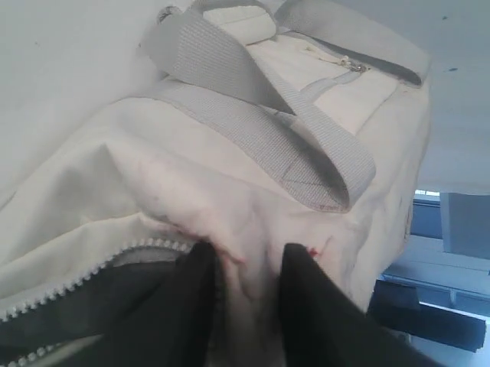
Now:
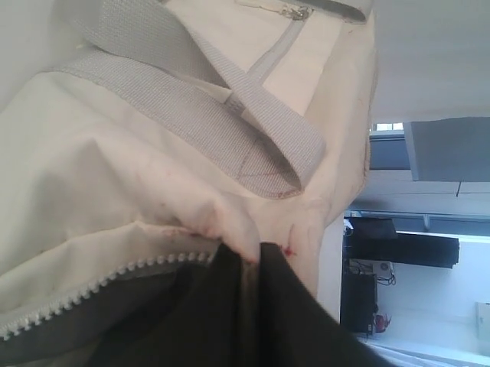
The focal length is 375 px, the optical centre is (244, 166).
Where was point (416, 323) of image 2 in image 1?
out of view
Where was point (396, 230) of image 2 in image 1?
[420, 301]
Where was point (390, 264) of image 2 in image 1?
[408, 336]
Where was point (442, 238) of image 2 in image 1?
[468, 317]
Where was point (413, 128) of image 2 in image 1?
[450, 199]
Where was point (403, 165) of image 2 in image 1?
[435, 234]
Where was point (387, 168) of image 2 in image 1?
[417, 234]
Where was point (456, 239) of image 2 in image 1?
[483, 321]
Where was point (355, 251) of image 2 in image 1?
[374, 315]
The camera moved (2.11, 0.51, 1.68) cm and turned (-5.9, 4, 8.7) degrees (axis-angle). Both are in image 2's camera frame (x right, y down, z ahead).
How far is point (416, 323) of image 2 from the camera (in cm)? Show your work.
Same point in image 1: out of view, so can't triangulate
Depth by eye ≈ 345.9 cm
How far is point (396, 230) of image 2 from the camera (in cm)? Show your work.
Same point in image 1: (420, 301)
Lens distortion: small
Without the rotation = (420, 301) rotated by (5.9, -4, -8.7) degrees = (399, 231)
Parallax in x = 399 - 396 = 3 px, too small to triangulate
Depth by eye ≈ 357.0 cm
